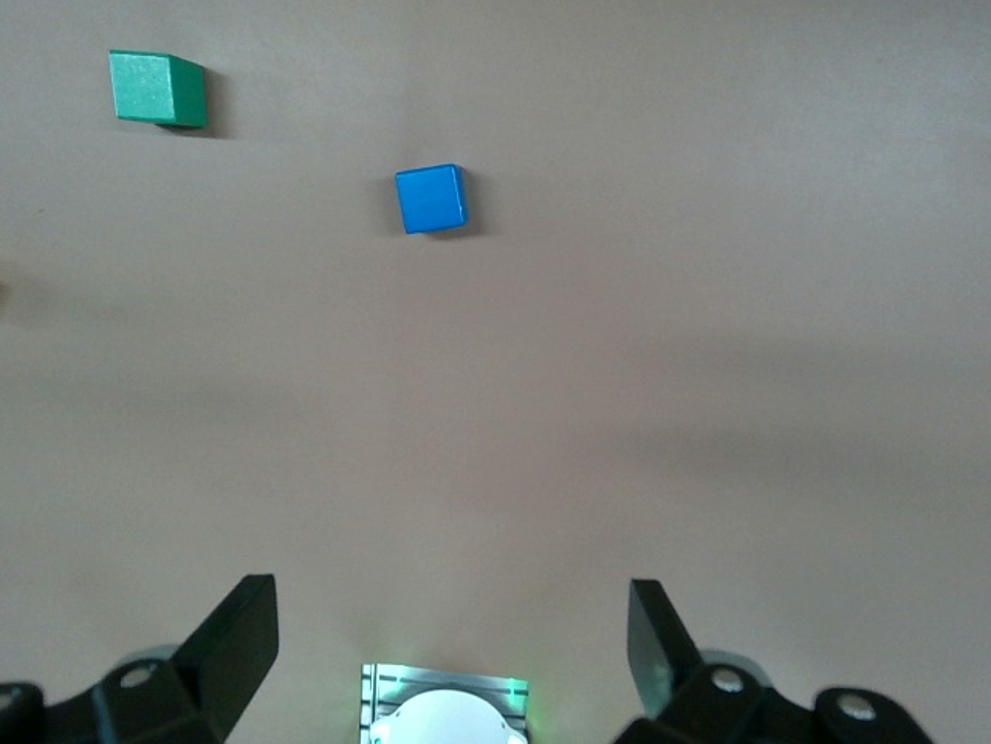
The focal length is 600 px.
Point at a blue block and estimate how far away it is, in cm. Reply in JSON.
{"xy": [431, 192], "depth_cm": 47.9}
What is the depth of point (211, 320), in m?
0.57
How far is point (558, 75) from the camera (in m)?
0.50
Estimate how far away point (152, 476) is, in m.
0.63
